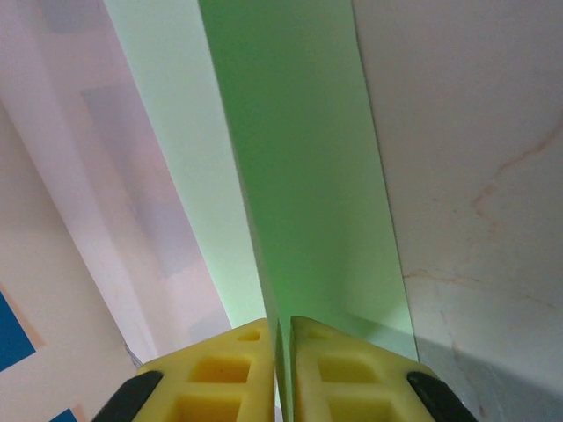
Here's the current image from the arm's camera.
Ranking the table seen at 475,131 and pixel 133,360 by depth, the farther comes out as pixel 133,360.
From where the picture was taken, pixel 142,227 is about 225mm away.
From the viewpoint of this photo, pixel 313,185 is 82mm away.
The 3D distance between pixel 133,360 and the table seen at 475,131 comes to 772mm.
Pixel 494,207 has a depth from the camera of 57mm.
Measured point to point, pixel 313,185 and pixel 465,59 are 40mm apart.
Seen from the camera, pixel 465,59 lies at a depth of 51mm.
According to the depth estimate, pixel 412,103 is 60mm from the camera.
